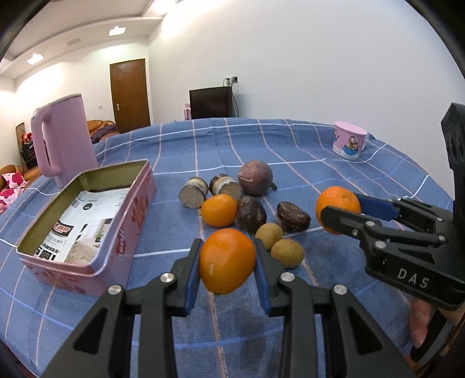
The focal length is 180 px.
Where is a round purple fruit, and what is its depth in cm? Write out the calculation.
Location: (255, 178)
Edges: (237, 178), (272, 178)
Apparent size = 272 - 237 = 35 px
Actual size ≈ 4.7 cm
Depth = focal length * actual size / apparent size = 180 * 4.7 / 35 = 24.2 cm
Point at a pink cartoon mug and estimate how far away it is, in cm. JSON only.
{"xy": [349, 143], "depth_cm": 37.1}
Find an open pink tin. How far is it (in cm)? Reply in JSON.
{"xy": [87, 224], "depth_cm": 19.1}
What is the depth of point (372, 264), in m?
0.066
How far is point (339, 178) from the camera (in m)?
0.281
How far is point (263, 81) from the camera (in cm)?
126.4
